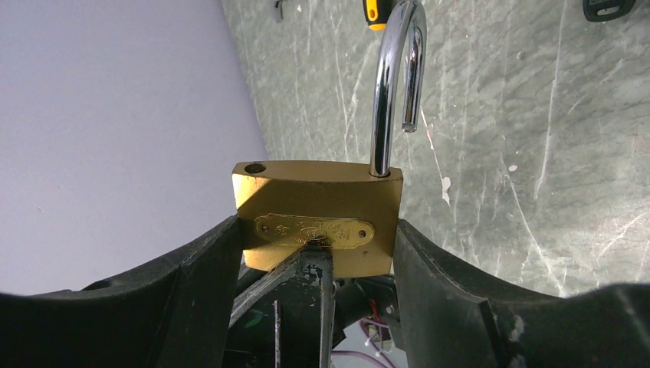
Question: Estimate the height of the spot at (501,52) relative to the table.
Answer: roughly 0.0 inches

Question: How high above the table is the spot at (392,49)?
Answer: roughly 8.0 inches

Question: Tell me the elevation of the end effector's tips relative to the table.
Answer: roughly 8.7 inches

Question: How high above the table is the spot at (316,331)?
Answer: roughly 9.1 inches

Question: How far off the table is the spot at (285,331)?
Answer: roughly 9.6 inches

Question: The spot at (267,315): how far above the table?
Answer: roughly 9.8 inches

